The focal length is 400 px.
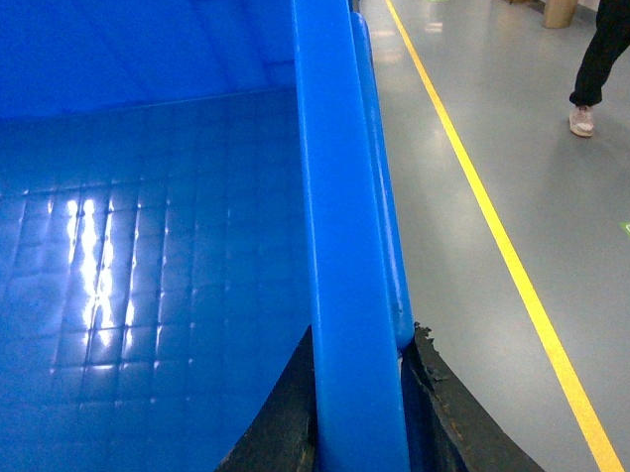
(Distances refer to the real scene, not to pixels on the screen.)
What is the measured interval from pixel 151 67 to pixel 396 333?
268 millimetres

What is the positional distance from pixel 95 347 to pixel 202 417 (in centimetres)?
8.6

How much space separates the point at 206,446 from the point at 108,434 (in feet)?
0.196

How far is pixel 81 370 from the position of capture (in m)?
0.240

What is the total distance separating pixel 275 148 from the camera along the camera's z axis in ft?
0.896

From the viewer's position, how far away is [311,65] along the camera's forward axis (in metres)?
0.095

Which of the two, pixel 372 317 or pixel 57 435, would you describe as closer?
pixel 372 317

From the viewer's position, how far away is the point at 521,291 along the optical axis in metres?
1.317

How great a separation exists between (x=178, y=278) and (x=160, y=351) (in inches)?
1.80

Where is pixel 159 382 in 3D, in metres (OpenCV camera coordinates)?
(-0.089, 0.084, 0.226)

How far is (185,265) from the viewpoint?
10.06 inches

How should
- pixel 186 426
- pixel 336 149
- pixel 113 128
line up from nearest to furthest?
1. pixel 336 149
2. pixel 186 426
3. pixel 113 128

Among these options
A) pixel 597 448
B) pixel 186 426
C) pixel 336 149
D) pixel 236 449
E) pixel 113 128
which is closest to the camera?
pixel 236 449

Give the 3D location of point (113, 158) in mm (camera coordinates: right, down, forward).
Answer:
(-145, -56, 289)

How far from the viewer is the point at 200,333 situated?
0.766 ft

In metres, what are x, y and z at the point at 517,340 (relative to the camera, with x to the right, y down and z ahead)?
(0.629, 0.326, 1.211)

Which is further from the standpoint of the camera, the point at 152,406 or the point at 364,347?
the point at 152,406

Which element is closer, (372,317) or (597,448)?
(372,317)

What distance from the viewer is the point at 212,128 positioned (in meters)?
0.288

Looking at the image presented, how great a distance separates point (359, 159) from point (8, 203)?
308 mm

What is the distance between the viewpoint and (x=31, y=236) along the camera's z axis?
0.910 ft

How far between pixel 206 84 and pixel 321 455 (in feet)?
0.926

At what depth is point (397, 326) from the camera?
8.0 cm
